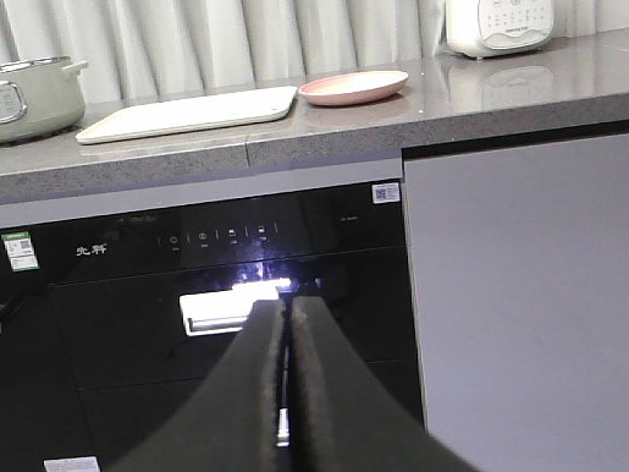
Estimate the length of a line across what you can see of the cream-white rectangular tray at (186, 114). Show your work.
Physical size ≈ 38.6 cm
Edge pixels: (88, 127), (291, 101)
Size in pixels = √((291 - 88)² + (127 - 101)²) = 205 px
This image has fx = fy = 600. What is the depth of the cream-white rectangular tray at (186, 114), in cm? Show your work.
Distance = focal length · physical size / size in pixels = 600 · 38.6 / 205 = 113.0 cm
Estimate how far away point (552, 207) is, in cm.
91.0
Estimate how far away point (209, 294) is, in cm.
99.5
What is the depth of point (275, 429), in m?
0.078
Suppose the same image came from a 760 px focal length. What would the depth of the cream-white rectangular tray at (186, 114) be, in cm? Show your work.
Distance = focal length · physical size / size in pixels = 760 · 38.6 / 205 = 143.1 cm
